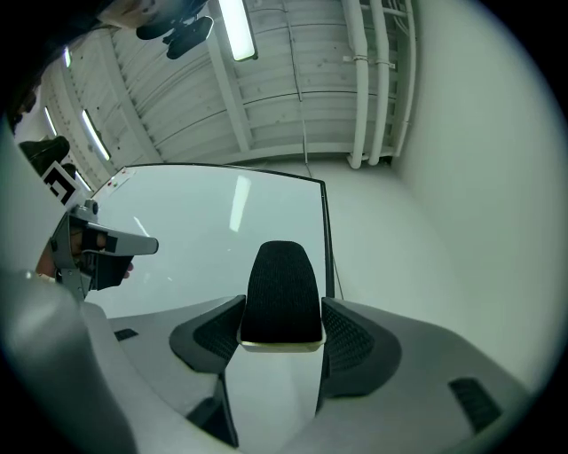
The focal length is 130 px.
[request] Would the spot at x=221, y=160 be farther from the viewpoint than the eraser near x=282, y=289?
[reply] yes
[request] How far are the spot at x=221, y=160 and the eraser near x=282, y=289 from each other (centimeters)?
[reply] Roughly 183 cm.
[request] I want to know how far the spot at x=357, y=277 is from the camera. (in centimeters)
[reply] I'd say 58 cm.
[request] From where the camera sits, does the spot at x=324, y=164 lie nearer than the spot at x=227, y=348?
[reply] no
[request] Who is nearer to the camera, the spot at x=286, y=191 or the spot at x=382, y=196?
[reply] I'd say the spot at x=286, y=191.
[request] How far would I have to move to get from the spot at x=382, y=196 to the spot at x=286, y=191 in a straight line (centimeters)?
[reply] Looks like 91 cm.
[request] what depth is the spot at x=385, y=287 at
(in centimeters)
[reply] Close to 52 cm.
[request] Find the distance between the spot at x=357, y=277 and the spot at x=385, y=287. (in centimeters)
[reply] About 15 cm.
